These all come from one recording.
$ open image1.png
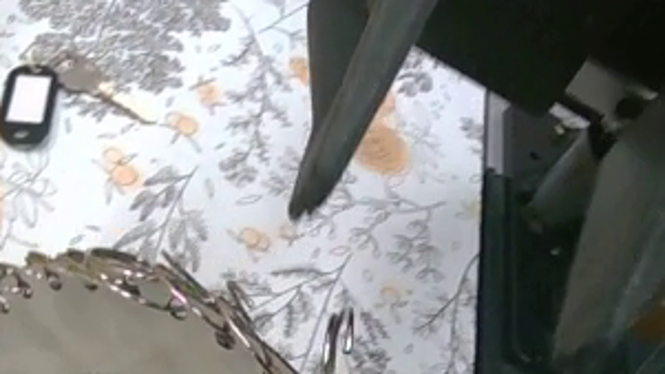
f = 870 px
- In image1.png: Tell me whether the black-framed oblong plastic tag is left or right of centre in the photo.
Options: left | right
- left
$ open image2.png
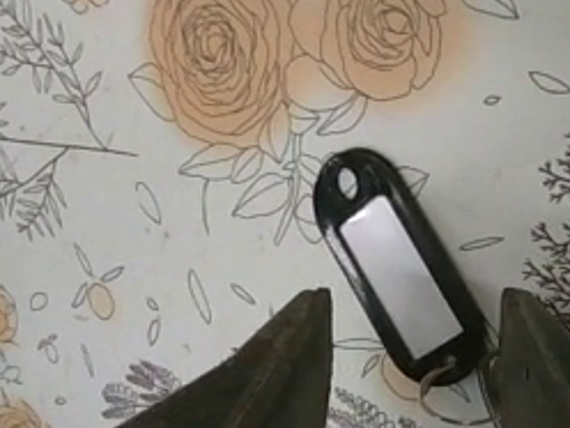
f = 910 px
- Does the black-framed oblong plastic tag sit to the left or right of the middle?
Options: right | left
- right
